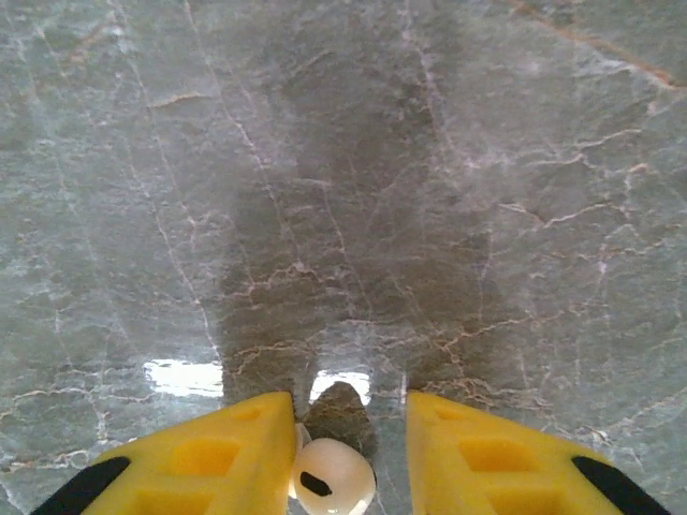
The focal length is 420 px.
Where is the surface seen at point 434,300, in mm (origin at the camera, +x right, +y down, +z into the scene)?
(17, 9, 82)

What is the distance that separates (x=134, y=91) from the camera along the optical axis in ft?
0.23

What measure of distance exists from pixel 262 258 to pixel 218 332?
0.02m

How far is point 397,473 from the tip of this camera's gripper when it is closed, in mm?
22

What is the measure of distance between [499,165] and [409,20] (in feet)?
0.09

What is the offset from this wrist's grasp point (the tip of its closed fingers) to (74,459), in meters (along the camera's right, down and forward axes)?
(-0.067, 0.015, 0.008)

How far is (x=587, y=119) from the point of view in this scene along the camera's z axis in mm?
68

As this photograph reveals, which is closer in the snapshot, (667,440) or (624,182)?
(624,182)

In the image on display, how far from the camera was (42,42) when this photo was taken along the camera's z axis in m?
0.07

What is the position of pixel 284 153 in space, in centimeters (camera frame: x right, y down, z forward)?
(-1.1, -1.7, 7.2)

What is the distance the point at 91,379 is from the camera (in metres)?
0.09

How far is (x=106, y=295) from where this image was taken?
0.275 ft

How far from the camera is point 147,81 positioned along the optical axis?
68mm

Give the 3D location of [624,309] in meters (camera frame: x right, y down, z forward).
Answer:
(0.054, 0.011, 0.081)

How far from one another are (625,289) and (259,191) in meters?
0.07

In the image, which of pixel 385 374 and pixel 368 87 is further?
pixel 385 374

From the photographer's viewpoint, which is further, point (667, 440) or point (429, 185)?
point (667, 440)

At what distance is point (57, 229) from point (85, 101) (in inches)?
0.99

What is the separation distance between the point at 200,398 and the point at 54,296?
3.7cm

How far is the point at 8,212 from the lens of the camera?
7.8cm

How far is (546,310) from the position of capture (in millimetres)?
82

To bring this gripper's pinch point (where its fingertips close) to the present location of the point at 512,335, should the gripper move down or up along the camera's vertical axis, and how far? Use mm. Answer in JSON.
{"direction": "up", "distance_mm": 19}

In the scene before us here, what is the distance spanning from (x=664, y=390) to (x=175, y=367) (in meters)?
0.10

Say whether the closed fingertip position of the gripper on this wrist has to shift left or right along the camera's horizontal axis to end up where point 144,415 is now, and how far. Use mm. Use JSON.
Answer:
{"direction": "left", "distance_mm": 47}

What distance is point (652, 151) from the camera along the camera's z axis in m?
0.07
